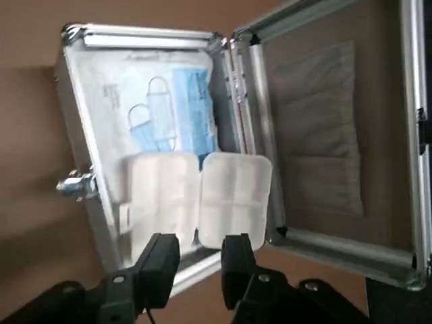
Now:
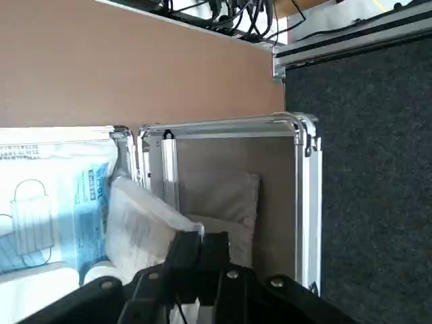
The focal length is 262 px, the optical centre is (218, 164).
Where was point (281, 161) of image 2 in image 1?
[375, 14]
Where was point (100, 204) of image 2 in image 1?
[206, 105]
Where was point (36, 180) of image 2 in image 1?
[161, 78]
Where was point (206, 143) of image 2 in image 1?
[293, 34]
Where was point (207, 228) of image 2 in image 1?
[302, 110]
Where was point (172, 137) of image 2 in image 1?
[258, 42]
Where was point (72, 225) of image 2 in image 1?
[188, 120]
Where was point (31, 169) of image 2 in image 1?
[156, 69]
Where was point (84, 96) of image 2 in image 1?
hidden
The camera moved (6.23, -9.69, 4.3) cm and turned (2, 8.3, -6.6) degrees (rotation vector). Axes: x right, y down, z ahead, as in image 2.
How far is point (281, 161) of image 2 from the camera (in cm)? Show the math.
Same point in image 1: (375, 14)
Lens distortion: small
Corrected for the turn = (375, 14) rotated by (-2, -8.3, 6.6) degrees = (339, 51)
Parallax in y = 51 - 161 = -110 px
Pixels from centre = 51 - 164 = -113 px
Depth = (focal length * move down - pixels from centre * move ahead) / parallax = (262 * (-9.69) - (-113) * 4.3) / (-110) = (-2538.78 - (-485.9)) / (-110) = -2052.88 / (-110) = 18.7 cm
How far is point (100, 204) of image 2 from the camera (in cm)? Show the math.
Same point in image 1: (206, 105)
Lens distortion: small
Corrected for the turn = (206, 105) rotated by (-2, -8.3, 6.6) degrees = (174, 111)
Parallax in y = 111 - 204 = -93 px
Pixels from centre = 111 - 164 = -53 px
Depth = (focal length * move down - pixels from centre * move ahead) / parallax = (262 * (-9.69) - (-53) * 4.3) / (-93) = (-2538.78 - (-227.9)) / (-93) = -2310.88 / (-93) = 24.8 cm
